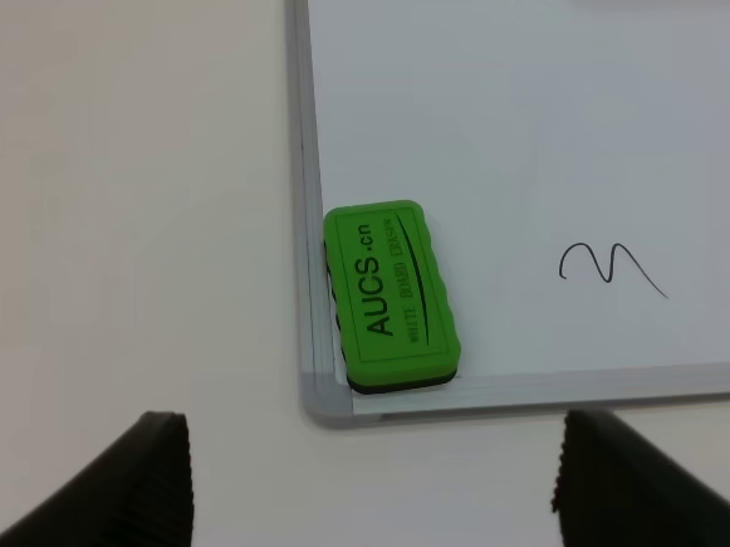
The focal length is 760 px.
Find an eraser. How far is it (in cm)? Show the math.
Pixel: (387, 294)
Edges: (336, 305), (443, 286)
Size in the image = √((443 - 336)² + (305 - 286)²) = 109 px
Real size ≈ 5.8 cm
Distance from the camera = focal length · real size / size in the image = 760 · 5.8 / 109 = 40.4 cm
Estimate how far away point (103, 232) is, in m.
0.456
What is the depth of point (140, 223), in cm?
46.0
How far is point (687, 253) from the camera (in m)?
0.449
